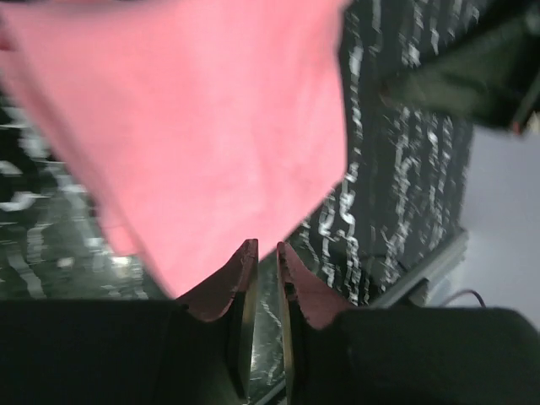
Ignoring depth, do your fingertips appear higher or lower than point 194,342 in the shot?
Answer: higher
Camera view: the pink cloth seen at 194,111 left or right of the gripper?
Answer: left
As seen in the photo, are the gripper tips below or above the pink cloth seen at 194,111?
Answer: below
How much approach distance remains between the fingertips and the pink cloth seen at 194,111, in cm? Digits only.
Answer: 10.5
